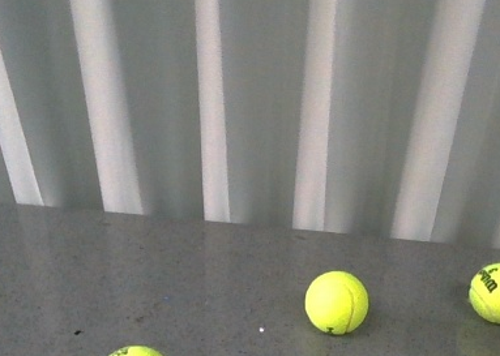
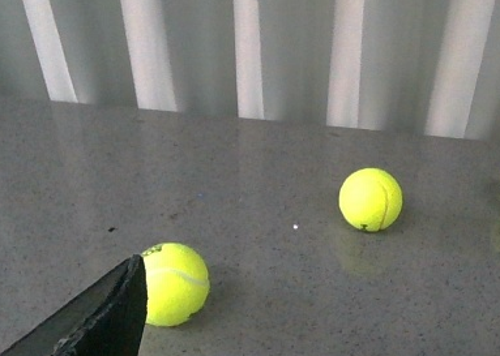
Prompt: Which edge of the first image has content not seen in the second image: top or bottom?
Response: top

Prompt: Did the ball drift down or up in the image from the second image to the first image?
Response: down

